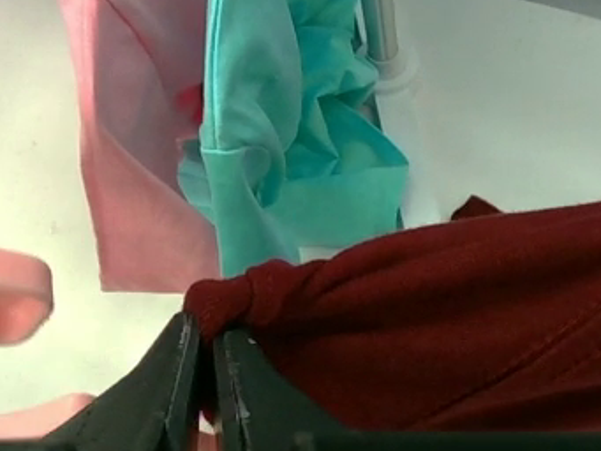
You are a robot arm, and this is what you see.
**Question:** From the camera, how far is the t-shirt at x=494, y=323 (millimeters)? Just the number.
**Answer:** 179

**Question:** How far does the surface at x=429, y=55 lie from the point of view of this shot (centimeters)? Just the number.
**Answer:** 63

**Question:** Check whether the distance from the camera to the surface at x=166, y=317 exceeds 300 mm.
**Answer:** yes

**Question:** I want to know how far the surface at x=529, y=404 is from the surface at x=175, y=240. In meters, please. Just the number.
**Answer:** 0.22

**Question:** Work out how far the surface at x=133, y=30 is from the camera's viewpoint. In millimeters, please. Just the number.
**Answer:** 317

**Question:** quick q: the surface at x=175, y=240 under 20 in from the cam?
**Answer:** yes

